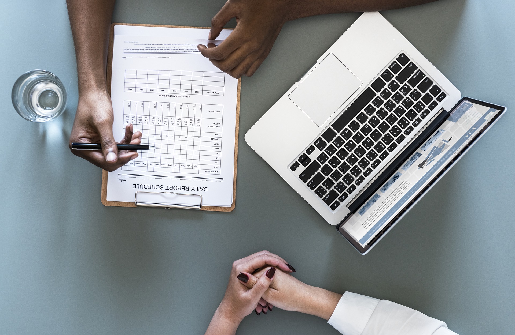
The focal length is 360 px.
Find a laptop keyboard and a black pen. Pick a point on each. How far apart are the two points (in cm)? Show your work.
Laptop keyboard: pixel (367, 132), depth: about 60.1 cm
Black pen: pixel (119, 146), depth: about 56.2 cm
Difference in the image plane: about 39.8 cm
Depth difference = 60.1 - 56.2 = 3.9 cm
Straight-line distance = sqrt(difference in the image plane^2 + depth difference^2) = sqrt(39.8^2 + 3.9^2) = 40.0 cm
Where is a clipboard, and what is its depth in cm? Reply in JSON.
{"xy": [165, 197], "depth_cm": 62.6}
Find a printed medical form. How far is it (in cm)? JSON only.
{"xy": [173, 114], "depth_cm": 62.6}
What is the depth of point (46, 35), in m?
0.634
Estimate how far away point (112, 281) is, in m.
0.633
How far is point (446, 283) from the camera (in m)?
0.624
